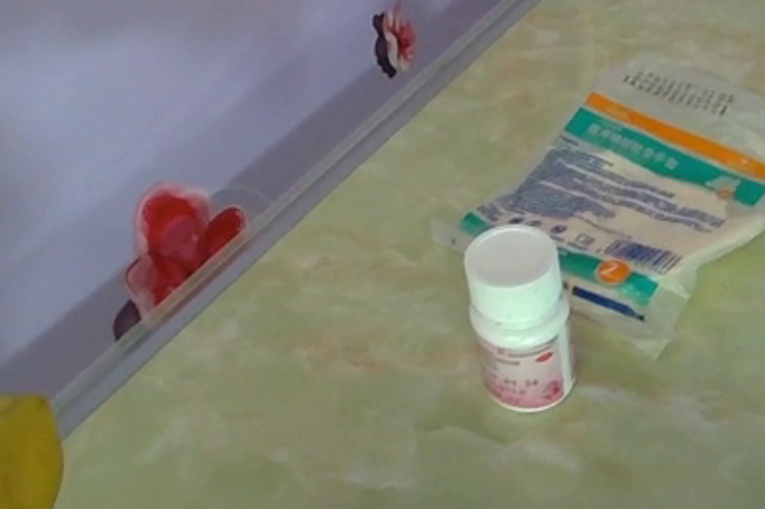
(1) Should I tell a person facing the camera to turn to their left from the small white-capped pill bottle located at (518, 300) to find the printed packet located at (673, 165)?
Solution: yes
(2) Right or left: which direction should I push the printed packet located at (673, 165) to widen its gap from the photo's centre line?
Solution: right
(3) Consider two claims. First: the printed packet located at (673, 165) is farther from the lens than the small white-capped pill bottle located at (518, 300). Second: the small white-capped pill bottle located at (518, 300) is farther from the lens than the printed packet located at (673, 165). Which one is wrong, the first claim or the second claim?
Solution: the second claim
